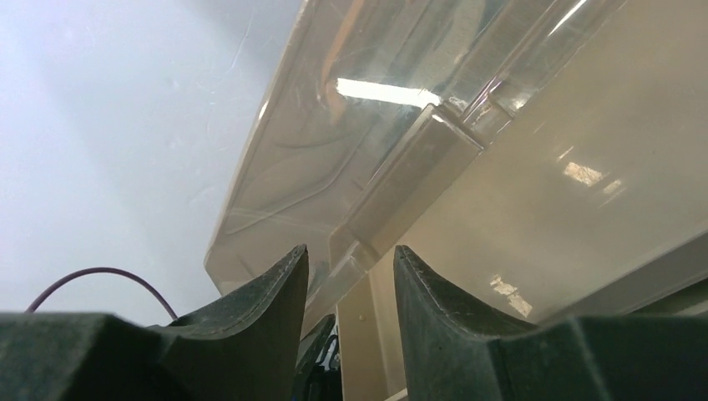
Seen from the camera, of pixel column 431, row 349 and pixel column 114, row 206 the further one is pixel column 114, row 206.
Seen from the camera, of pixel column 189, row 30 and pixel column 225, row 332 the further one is pixel column 189, row 30.
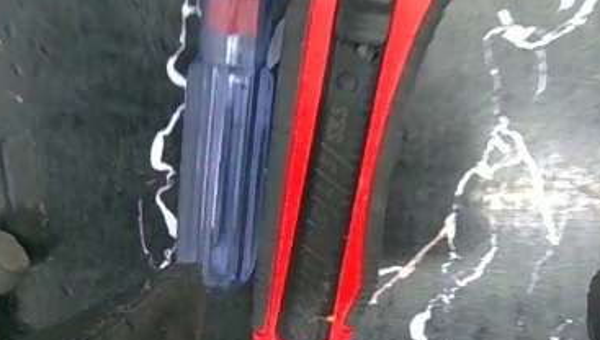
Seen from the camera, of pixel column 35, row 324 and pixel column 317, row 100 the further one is pixel column 35, row 324.
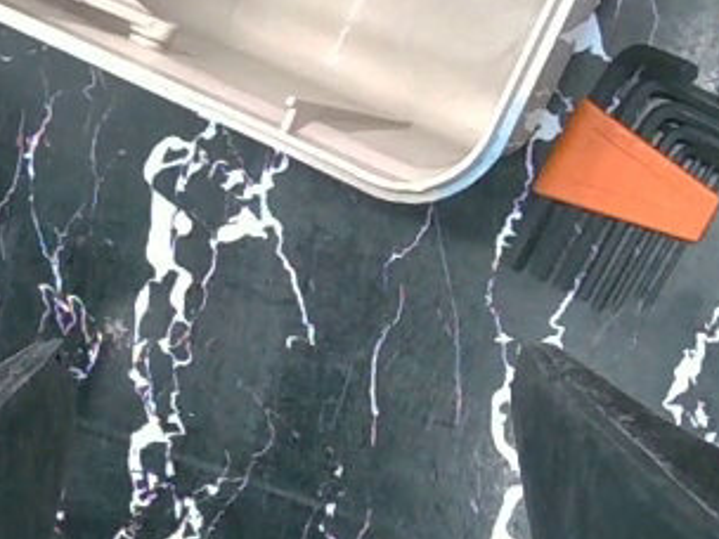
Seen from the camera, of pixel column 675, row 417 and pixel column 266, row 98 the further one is pixel column 675, row 417.
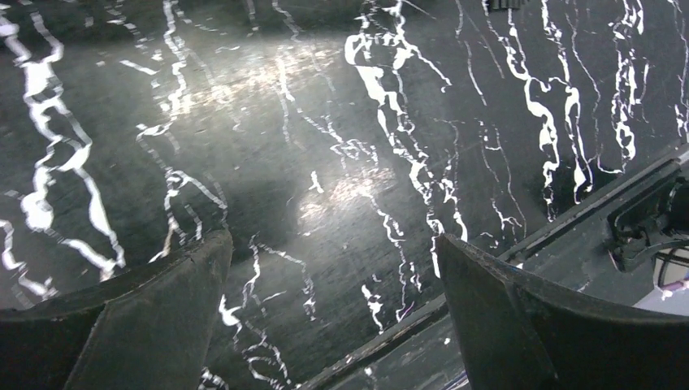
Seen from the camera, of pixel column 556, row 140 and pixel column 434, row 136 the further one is pixel column 556, row 140.
